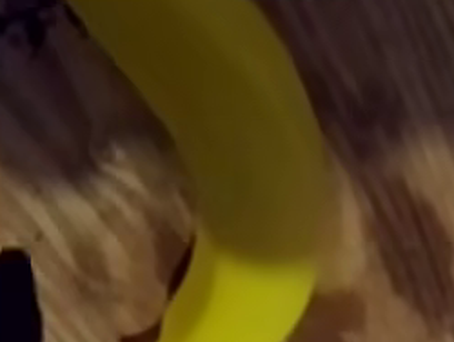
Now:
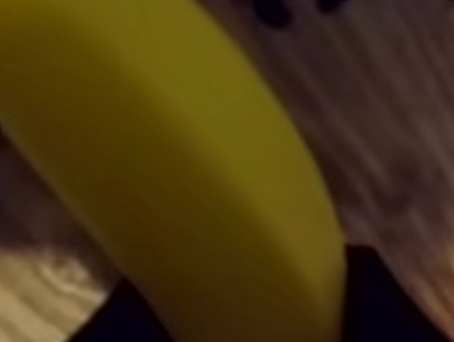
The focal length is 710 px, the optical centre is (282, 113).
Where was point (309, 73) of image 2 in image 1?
[311, 4]
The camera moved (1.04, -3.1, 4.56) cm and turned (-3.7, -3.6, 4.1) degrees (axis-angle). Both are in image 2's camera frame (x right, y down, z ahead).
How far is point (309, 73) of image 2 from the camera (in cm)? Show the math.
In image 1: (311, 4)
Lens distortion: small
Without the rotation = (311, 4) rotated by (3.7, 3.6, -4.1) degrees = (347, -47)
Parallax in y = -47 − 73 = -120 px
Pixels from centre = -47 − 113 = -160 px
Depth = (focal length × move down − pixels from centre × move ahead) / parallax = (710 × (-3.1) − (-160) × 4.56) / (-120) = (-2201 − (-729.6)) / (-120) = -1471.4 / (-120) = 12.3 cm
